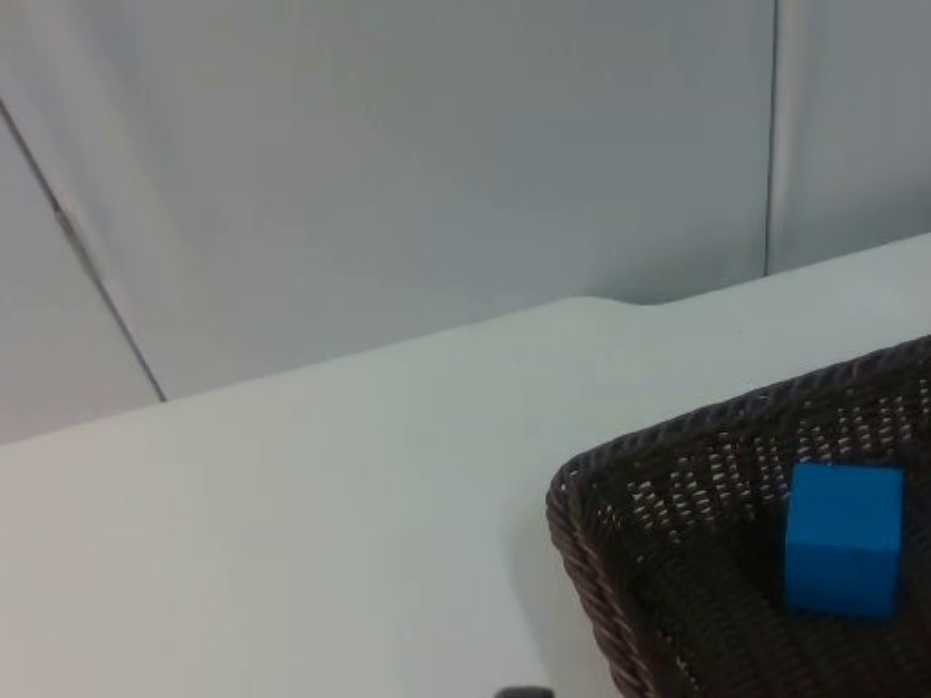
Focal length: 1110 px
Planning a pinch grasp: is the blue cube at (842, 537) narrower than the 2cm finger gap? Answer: No.
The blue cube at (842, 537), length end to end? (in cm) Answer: 6.8cm.
